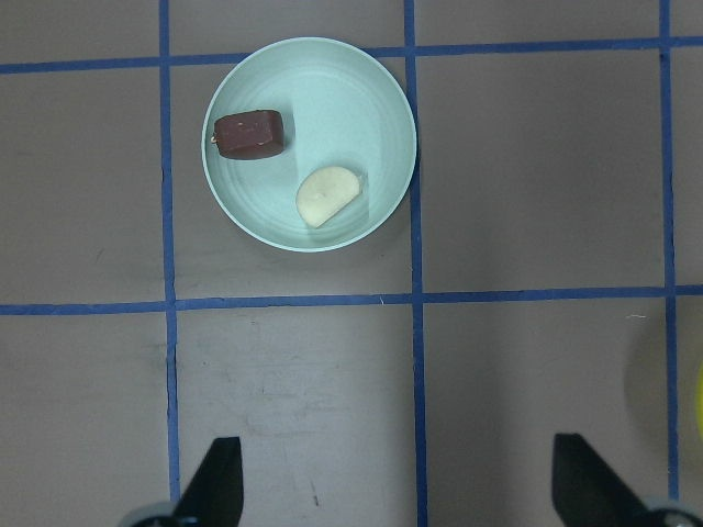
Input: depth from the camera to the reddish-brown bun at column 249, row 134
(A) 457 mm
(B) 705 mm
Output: A
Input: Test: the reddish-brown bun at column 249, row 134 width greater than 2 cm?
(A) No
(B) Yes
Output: B
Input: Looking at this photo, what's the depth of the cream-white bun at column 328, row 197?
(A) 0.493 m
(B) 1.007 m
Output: A
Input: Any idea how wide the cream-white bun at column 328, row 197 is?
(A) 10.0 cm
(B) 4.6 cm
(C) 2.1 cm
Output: B
